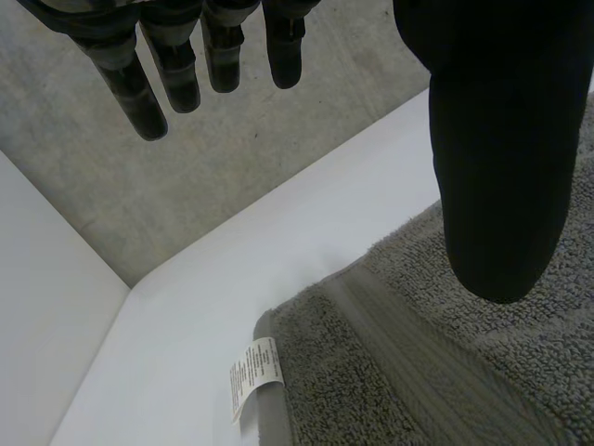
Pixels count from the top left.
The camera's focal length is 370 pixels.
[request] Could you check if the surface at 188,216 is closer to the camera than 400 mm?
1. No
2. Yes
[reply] 1
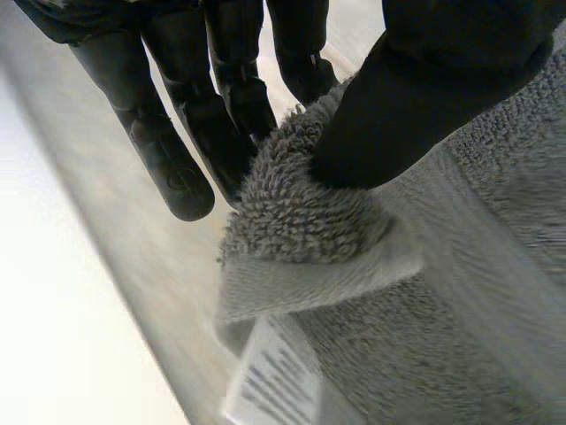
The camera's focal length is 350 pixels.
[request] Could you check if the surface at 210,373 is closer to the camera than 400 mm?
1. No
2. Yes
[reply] 1
